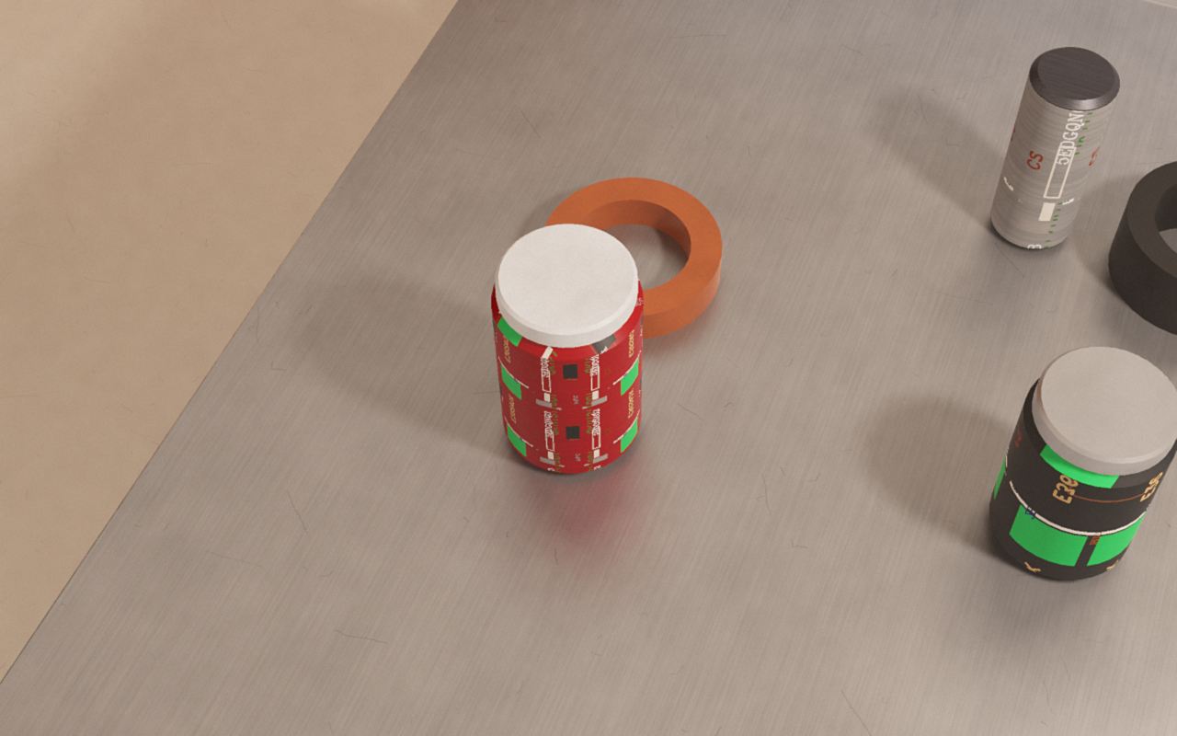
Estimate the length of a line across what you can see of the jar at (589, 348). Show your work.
Physical span ≈ 8.0 cm
Edges: (496, 348), (642, 348)
Span in pixels = 642 - 496 = 146 px
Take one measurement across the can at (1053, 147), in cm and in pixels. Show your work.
Physical span ≈ 5.2 cm
Edges: (1012, 134), (1094, 161)
Span in pixels = sqrt((1094 - 1012)^2 + (161 - 134)^2) = 86 px
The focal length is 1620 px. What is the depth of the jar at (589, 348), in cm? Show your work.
Distance = focal length * physical span / span in pixels = 1620 * 8.0 / 146 = 88.8 cm
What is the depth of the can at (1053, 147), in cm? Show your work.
Distance = focal length * physical span / span in pixels = 1620 * 5.2 / 86 = 98.0 cm
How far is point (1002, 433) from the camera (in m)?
0.973
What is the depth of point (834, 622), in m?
0.901
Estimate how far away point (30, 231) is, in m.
1.918
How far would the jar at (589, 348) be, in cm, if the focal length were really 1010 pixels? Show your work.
Distance = focal length * physical span / span in pixels = 1010 * 8.0 / 146 = 55.3 cm
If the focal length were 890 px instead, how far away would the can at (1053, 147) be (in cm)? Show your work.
Distance = focal length * physical span / span in pixels = 890 * 5.2 / 86 = 53.8 cm
